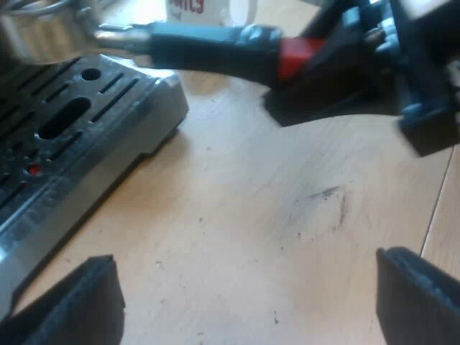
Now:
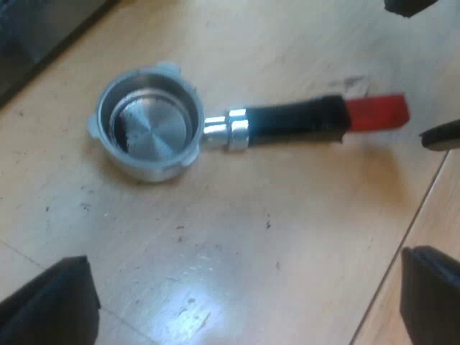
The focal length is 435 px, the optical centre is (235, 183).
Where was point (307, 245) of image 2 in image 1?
[313, 334]
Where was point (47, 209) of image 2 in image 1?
hidden
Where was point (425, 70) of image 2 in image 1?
[391, 171]
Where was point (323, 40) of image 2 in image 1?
[299, 164]
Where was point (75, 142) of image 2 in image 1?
hidden
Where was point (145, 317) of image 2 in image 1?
out of view
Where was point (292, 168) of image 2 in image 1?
[289, 269]
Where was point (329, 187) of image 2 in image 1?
[325, 281]
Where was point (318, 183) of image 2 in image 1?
[314, 278]
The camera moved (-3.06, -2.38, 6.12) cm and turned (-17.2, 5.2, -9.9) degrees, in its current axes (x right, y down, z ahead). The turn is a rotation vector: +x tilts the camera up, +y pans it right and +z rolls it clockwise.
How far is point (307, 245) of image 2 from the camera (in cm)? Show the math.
Match in image 1: (313, 334)
Lens distortion: small
Corrected for the turn = (313, 334) rotated by (17.2, -5.2, 9.9) degrees = (255, 204)
Parallax in x = 255 − 307 = -52 px
Pixels from centre = 255 − 235 = 20 px
Depth = (focal length × move right − pixels from centre × move ahead) ÷ parallax = (435 × (-3.06) − 20 × 6.12) ÷ (-52) = (-1331.1 − 122.4) ÷ (-52) = -1453.5 ÷ (-52) = 28.0 cm
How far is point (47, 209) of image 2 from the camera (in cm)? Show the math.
Match in image 1: hidden, so can't triangulate
Estimated depth ≈ 24.9 cm
